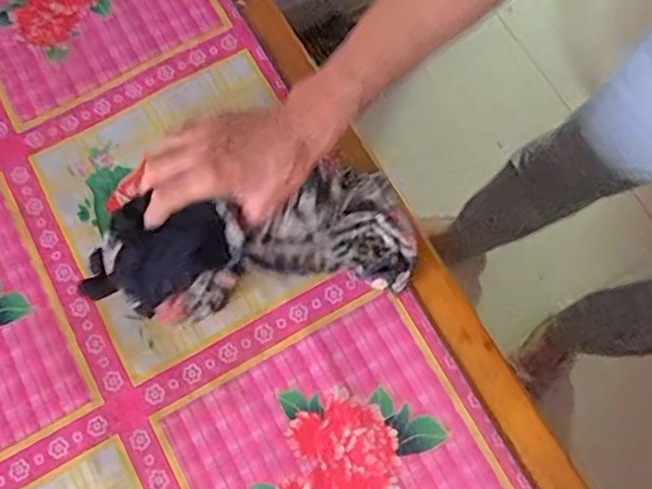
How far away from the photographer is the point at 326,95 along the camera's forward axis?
0.445m

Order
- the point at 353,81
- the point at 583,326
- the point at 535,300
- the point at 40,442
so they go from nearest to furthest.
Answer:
the point at 353,81 < the point at 40,442 < the point at 583,326 < the point at 535,300

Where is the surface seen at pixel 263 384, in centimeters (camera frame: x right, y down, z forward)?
(-5.0, 11.3, 50.2)

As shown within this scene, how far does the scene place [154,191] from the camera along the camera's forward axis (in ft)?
1.557

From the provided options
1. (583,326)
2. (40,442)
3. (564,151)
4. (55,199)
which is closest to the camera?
(40,442)

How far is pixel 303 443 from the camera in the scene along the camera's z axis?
489 mm

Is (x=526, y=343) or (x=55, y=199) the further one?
(x=526, y=343)

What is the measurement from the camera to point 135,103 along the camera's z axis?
0.580 m

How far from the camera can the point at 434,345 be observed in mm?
507

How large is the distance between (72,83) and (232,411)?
1.112 feet

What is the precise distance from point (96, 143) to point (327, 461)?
34.8 centimetres

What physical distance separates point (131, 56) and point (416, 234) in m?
0.315

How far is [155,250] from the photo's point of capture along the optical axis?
1.532ft

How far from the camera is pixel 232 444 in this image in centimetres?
49.1

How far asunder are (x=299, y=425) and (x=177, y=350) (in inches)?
4.61

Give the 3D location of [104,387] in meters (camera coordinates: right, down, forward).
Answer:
(-0.179, 0.115, 0.501)

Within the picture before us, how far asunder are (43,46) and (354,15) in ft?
3.007

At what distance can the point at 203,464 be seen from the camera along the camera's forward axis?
486 mm

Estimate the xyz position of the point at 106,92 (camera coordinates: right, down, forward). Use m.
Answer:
(-0.205, -0.142, 0.580)

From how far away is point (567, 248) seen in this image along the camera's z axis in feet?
3.902

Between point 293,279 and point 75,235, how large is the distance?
0.649 feet

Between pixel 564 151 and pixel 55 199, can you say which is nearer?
pixel 55 199
